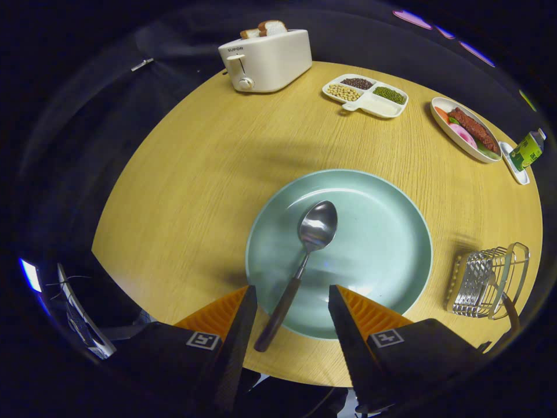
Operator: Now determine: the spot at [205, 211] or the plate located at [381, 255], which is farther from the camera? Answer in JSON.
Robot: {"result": "spot at [205, 211]"}
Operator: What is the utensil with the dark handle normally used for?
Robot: Eating or stirring food
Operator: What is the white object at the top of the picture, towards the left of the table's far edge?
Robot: A toaster
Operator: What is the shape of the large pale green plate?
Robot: Round
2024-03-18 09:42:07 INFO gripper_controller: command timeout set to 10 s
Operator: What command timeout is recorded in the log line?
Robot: 10 s
